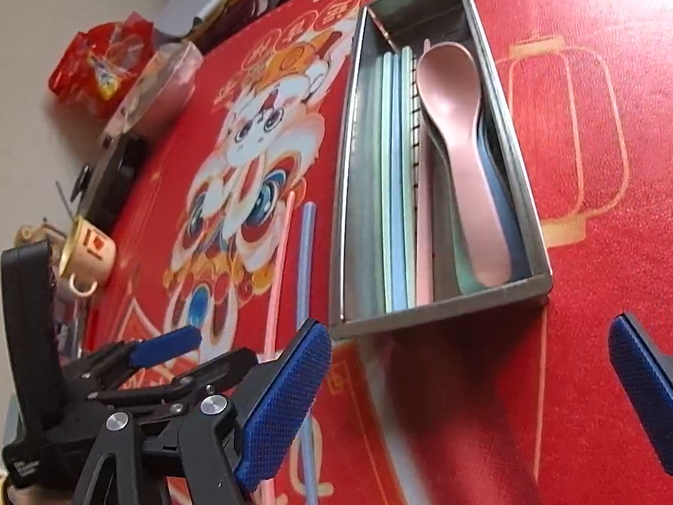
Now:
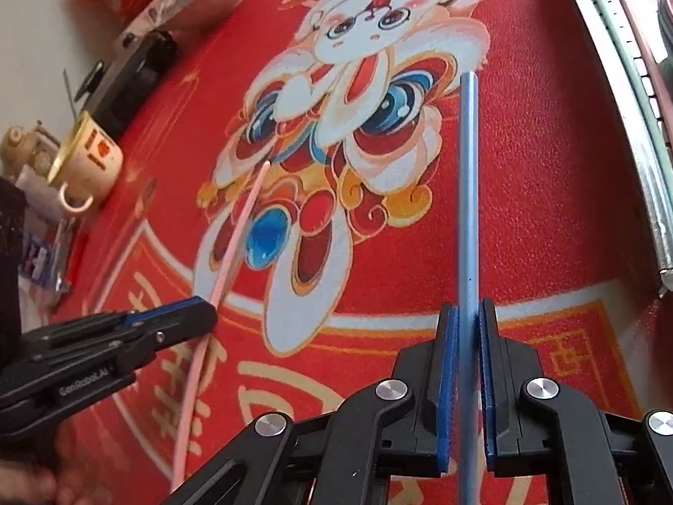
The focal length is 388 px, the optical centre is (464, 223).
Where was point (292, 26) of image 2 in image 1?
[218, 128]
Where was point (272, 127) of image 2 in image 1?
[201, 223]
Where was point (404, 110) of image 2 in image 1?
[267, 205]
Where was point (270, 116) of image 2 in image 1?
[200, 214]
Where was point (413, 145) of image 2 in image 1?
[269, 233]
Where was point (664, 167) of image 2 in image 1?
[407, 229]
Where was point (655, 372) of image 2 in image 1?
[388, 395]
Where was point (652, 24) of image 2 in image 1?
hidden
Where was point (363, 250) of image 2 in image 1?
[242, 312]
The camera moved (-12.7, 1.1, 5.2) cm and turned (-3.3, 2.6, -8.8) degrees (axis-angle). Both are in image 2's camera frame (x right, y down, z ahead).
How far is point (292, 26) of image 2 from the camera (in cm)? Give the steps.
Same point in image 1: (218, 128)
Lens distortion: too large to triangulate
Depth by eye ≈ 32.0 cm
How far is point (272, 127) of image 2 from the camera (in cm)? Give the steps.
Same point in image 1: (201, 223)
Lens distortion: too large to triangulate
Depth by eye ≈ 24.8 cm
